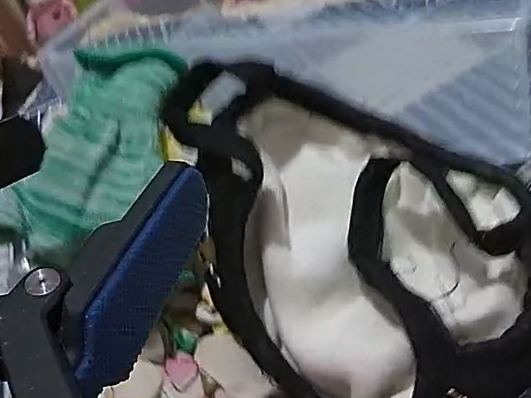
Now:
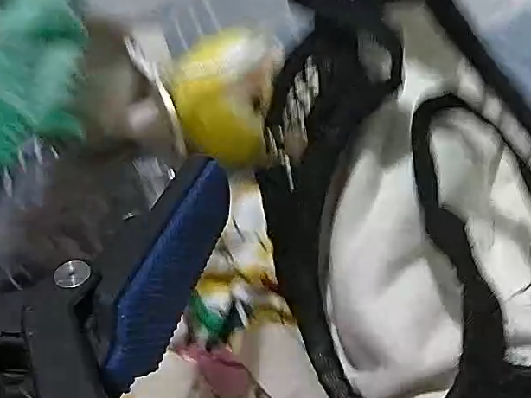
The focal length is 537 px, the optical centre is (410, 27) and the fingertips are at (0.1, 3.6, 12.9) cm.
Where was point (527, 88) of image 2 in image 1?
[453, 142]
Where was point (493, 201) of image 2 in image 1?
[416, 227]
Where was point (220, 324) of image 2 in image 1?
[191, 345]
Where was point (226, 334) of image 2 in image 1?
[194, 349]
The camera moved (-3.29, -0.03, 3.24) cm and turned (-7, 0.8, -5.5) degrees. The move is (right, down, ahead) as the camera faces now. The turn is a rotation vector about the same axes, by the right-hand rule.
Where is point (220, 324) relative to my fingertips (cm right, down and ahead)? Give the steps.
Match in image 1: (191, 345)
Lens distortion: too large to triangulate
Depth by eye ≈ 12.0 cm
Right of the camera ≈ -5.1 cm
Down from the camera ≈ 7.9 cm
From the fingertips = (right, down, depth) − fingertips = (-5.1, 7.9, 12.0) − (0.1, 3.6, 12.9) = (-5.2, 4.3, -0.9) cm
Would the fingertips close on that exact spot? no
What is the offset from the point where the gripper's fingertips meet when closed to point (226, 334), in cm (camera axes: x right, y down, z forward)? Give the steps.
Match in image 1: (194, 349)
Lens distortion: too large to triangulate
Depth by eye ≈ 11.7 cm
Right of the camera ≈ -4.8 cm
Down from the camera ≈ 8.0 cm
From the fingertips = (right, down, depth) − fingertips = (-4.8, 8.0, 11.7) − (0.1, 3.6, 12.9) = (-4.9, 4.4, -1.2) cm
Would the fingertips close on that exact spot? no
